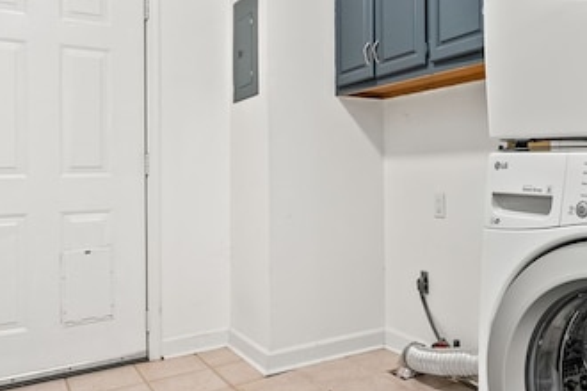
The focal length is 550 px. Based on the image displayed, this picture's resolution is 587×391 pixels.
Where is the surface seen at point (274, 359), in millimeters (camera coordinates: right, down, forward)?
(-65, 718, 2514)

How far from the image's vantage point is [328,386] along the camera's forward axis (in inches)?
91.0

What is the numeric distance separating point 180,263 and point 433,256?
123cm

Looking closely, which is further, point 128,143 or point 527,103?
point 128,143

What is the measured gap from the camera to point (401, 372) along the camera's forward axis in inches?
92.3

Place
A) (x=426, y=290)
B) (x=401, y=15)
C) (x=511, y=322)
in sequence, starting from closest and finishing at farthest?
(x=511, y=322) < (x=401, y=15) < (x=426, y=290)

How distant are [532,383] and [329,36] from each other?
6.46 ft

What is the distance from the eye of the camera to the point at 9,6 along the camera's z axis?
8.19 feet

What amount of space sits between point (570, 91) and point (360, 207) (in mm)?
1807

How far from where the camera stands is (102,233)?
2.69 meters

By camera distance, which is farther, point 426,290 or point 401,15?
point 426,290

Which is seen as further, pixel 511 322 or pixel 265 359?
pixel 265 359

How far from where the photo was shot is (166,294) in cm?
280

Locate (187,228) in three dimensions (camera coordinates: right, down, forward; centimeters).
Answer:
(-50, 16, 284)

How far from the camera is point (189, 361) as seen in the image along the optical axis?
2.73 m

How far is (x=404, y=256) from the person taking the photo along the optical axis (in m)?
2.63

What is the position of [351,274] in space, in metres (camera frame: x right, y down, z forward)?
(0.29, 0.38, 2.69)

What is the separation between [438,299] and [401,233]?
1.22 ft

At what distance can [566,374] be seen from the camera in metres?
0.98

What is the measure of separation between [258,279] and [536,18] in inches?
74.9

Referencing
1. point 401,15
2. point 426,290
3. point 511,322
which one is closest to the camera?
point 511,322

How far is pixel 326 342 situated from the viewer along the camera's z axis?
2.63 m

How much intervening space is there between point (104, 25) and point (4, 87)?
49 centimetres
